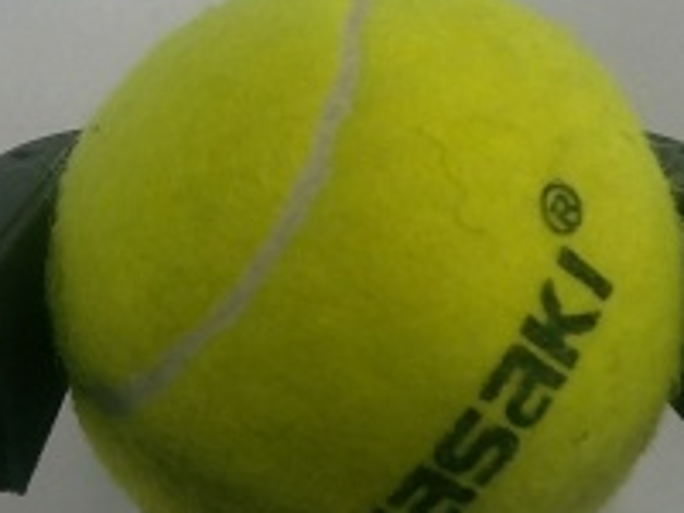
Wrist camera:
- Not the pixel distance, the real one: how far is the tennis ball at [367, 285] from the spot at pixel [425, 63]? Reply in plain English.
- Just about 0.020 m.
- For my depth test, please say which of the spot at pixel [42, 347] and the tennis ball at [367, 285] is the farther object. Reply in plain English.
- The more distant is the spot at pixel [42, 347].
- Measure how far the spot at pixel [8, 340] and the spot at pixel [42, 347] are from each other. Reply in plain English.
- ~0.009 m
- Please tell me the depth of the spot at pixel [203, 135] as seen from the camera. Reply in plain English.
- Somewhere near 0.064 m.
